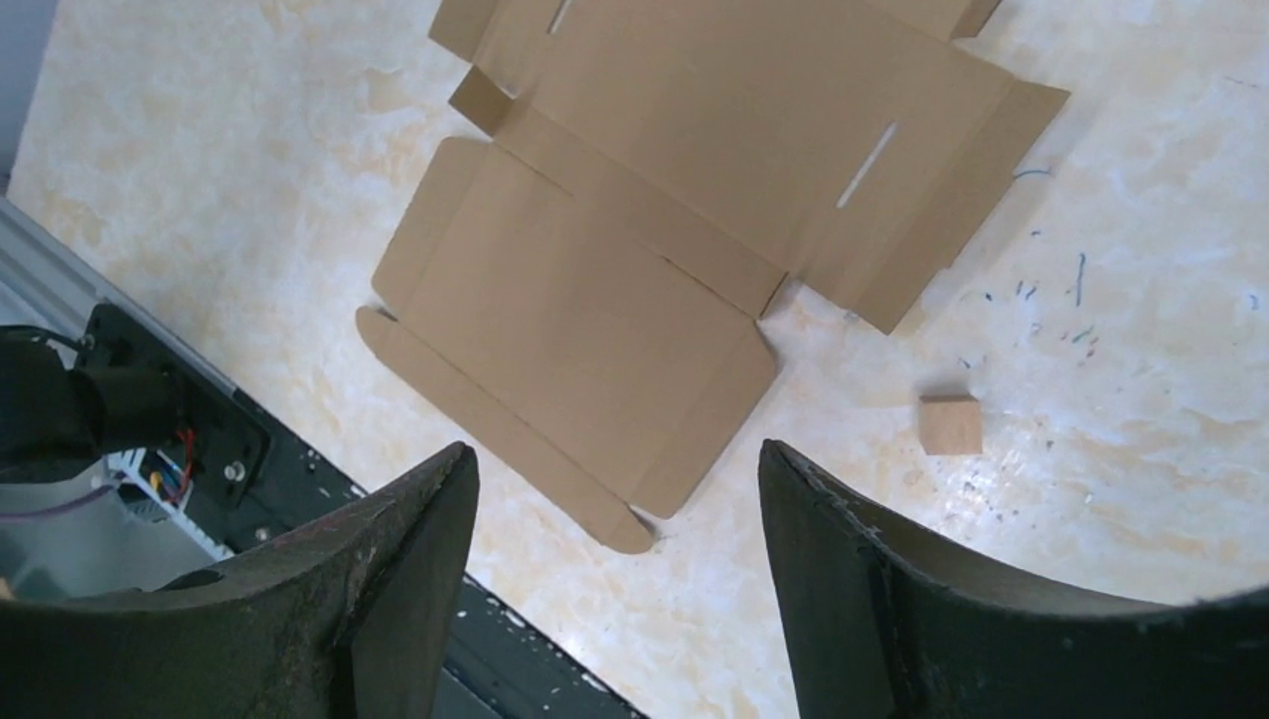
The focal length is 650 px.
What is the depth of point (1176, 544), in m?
0.29
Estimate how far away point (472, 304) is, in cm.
40.7
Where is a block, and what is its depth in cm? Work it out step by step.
Position in the image: (949, 420)
Edge pixels: (951, 397), (951, 454)
Span in pixels = 454 - 397 = 57 px
Physical span ≈ 2.7 cm
Depth = focal length * physical span / span in pixels = 650 * 2.7 / 57 = 30.8 cm
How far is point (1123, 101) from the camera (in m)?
0.29
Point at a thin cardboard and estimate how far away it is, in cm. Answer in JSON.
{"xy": [747, 143], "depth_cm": 34.4}
